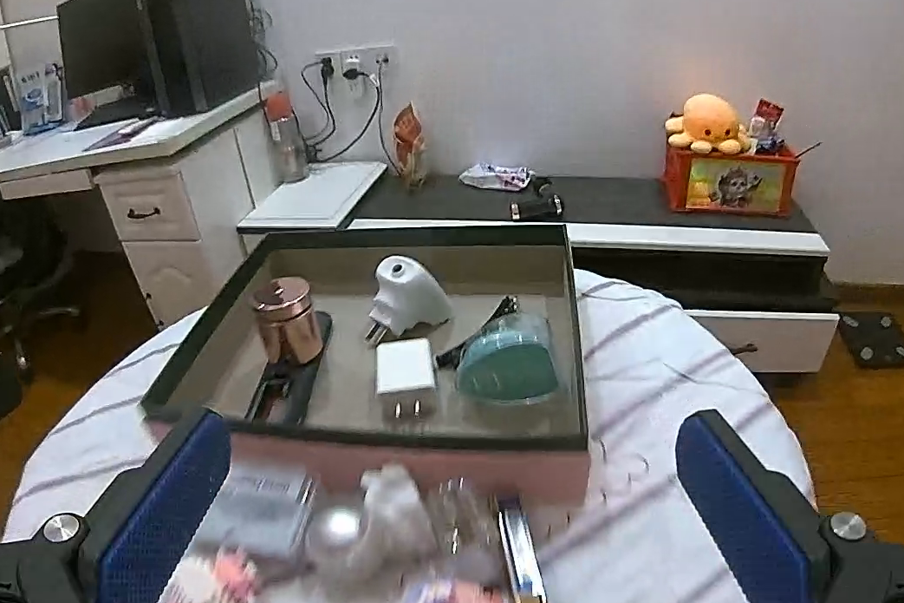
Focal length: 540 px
what is distance between the teal round case at (x=510, y=359) and the dark-rimmed pink tray at (x=373, y=437)
4.2 inches
what is distance between the white charger at (x=406, y=374) and the white plug adapter at (x=404, y=298)
2.8 inches
what is distance between the silver ball at (x=339, y=533) and the rose-gold tin at (x=287, y=320)
6.8 inches
Is the breadth of the teal round case smaller than 5 inches?
yes
